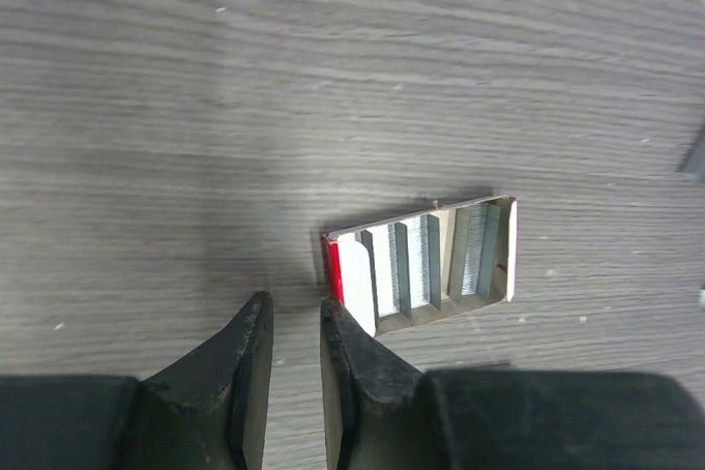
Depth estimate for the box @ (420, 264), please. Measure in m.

Approximately 0.163 m.

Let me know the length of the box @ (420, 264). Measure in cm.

Approximately 7.1 cm.

